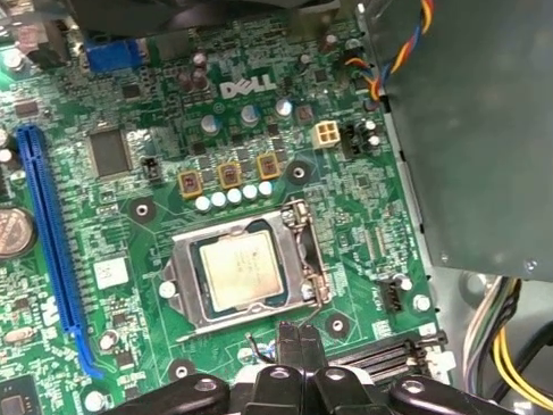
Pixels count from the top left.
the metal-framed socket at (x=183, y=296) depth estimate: 8.0 inches
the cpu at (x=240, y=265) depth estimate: 8.0 inches
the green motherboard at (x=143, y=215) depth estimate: 8.1 inches
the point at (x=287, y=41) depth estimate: 8.7 inches
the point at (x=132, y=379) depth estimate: 7.9 inches
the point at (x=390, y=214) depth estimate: 8.8 inches
